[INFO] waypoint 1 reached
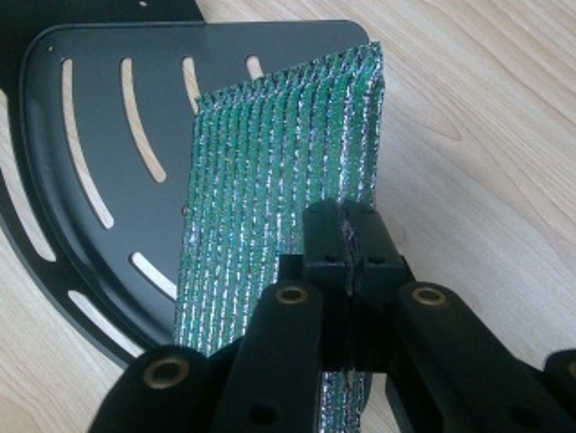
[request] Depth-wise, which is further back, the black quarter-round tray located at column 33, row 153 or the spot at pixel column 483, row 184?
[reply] black quarter-round tray located at column 33, row 153
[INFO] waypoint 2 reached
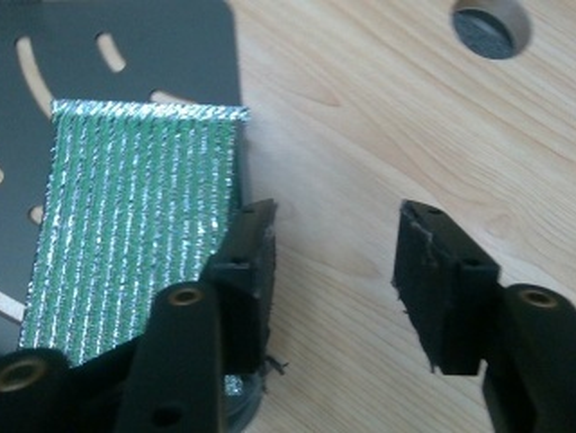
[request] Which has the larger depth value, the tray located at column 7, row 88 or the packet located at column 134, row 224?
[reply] tray
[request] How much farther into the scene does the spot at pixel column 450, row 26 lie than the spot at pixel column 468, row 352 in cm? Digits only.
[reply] 14.9
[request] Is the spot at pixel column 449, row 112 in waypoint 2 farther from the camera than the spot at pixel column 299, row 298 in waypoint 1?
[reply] Yes.
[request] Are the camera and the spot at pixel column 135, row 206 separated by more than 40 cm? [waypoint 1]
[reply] No.
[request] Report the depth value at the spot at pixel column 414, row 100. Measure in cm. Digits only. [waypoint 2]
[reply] 21.3
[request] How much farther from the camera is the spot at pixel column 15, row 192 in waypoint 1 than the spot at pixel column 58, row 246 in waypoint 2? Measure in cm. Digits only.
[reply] 6.0
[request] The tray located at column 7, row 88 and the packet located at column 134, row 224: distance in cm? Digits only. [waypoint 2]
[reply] 10.8
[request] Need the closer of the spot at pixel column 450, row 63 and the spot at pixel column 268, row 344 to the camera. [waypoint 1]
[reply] spot at pixel column 268, row 344
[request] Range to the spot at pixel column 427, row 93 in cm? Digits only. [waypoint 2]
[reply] 21.4
